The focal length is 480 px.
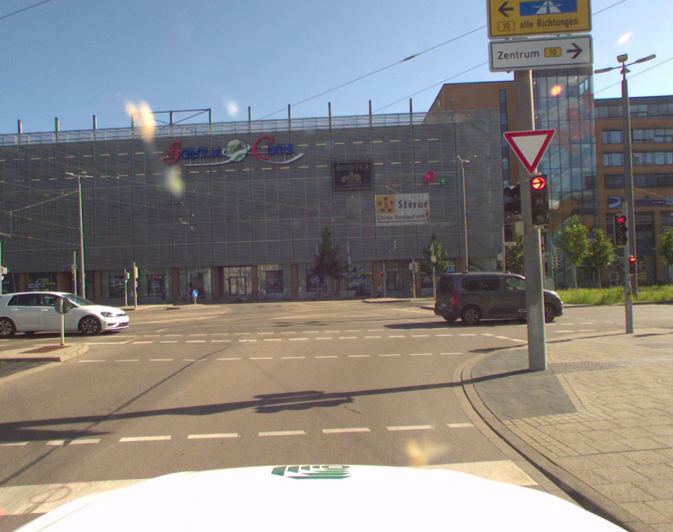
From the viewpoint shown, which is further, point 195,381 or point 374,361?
point 374,361

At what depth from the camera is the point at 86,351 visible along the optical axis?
10737mm

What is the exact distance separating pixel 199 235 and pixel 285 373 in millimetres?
57473

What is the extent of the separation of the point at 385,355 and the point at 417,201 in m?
54.6

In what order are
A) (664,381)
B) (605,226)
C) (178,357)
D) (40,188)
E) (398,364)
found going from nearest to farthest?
(664,381), (398,364), (178,357), (40,188), (605,226)

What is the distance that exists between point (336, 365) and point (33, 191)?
68312 millimetres

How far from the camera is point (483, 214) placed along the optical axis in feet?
208

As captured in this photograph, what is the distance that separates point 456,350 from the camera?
10804mm

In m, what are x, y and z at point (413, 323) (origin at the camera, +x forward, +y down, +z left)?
(17.15, 2.03, -2.65)

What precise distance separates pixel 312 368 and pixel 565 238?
42.0m

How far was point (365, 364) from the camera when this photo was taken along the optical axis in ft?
29.5

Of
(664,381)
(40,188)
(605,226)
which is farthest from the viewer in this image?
(605,226)

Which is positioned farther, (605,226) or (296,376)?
(605,226)

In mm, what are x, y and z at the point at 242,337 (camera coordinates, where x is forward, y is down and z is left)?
(13569, 2030, 2728)

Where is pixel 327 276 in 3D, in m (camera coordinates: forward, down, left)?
(54.58, 1.23, 1.20)

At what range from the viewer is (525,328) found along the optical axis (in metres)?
15.1

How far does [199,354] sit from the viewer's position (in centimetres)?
1040

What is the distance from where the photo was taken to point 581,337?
1249cm

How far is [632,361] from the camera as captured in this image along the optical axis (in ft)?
27.7

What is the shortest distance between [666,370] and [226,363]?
7.28 meters

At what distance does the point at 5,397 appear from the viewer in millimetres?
6348

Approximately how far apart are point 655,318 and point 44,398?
1834cm

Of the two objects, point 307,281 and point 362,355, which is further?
point 307,281
